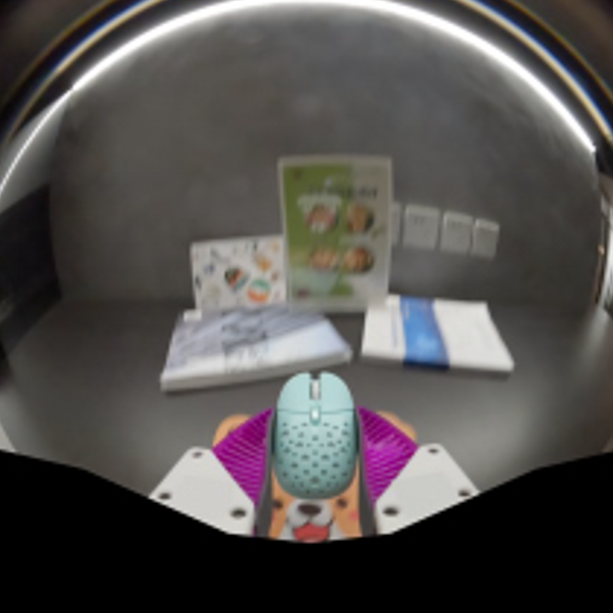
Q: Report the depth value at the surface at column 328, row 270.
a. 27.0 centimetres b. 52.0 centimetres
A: b
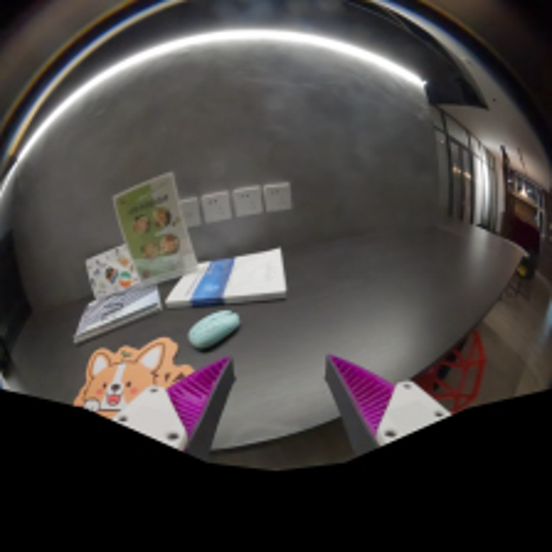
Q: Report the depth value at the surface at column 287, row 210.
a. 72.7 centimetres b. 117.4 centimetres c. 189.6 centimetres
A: a
